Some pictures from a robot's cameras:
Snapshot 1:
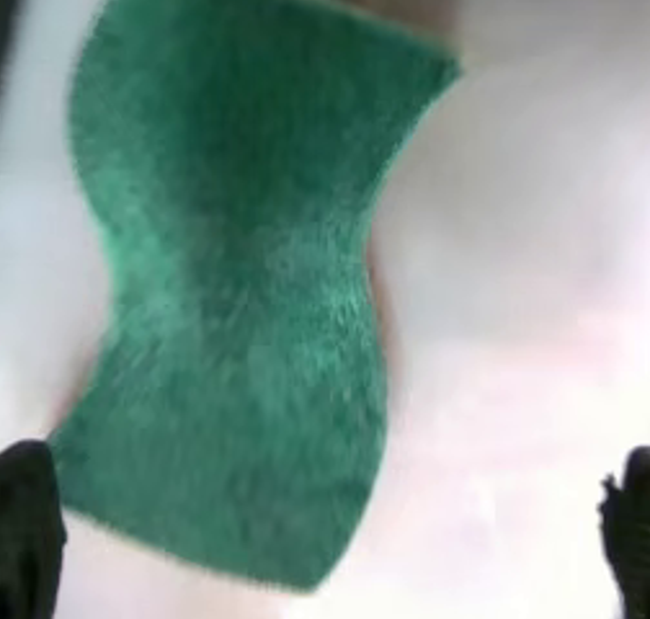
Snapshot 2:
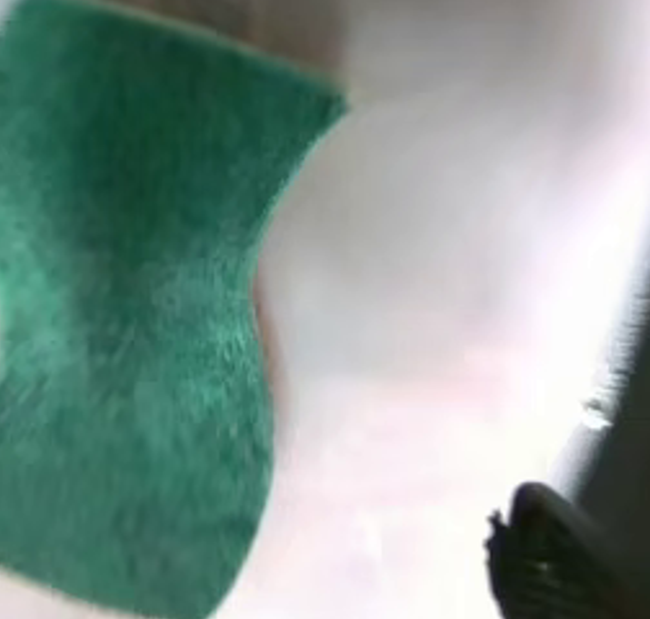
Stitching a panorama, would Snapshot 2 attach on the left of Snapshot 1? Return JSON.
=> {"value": "no"}
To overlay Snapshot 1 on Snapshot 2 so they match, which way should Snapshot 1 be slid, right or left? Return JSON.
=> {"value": "left"}
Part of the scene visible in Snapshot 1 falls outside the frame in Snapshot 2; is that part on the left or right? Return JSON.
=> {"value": "left"}
